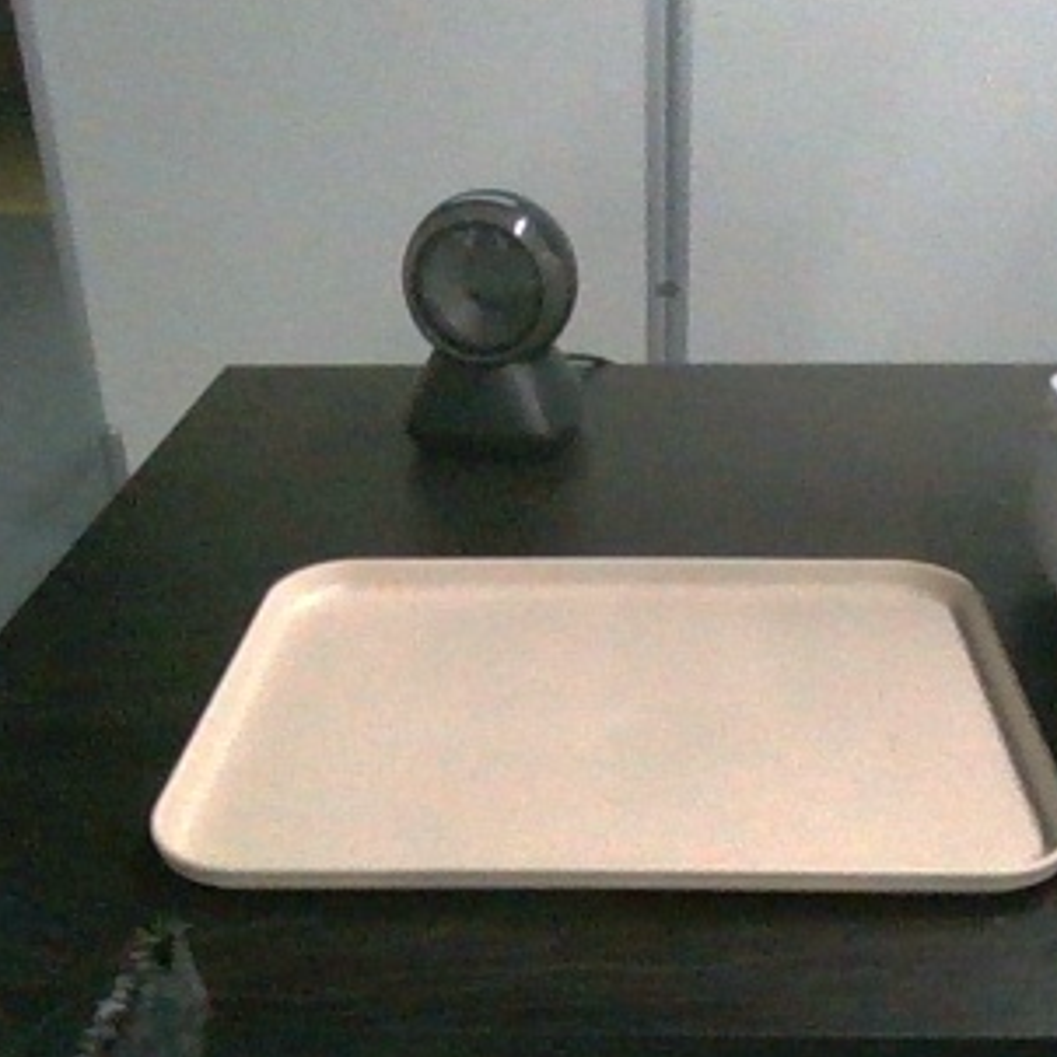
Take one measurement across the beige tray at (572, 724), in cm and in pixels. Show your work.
Actual size ~ 30.1 cm
Edge pixels: (201, 722), (1034, 727)
Size in pixels = sqrt((1034 - 201)**2 + (727 - 722)**2) = 833 px
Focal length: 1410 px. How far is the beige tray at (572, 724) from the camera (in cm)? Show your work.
Distance = focal length * actual size / size in pixels = 1410 * 30.1 / 833 = 50.9 cm
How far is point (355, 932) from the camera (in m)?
0.431
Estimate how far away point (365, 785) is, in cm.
49.2
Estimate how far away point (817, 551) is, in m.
0.652
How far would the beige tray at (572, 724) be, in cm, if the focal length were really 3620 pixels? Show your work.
Distance = focal length * actual size / size in pixels = 3620 * 30.1 / 833 = 130.8 cm
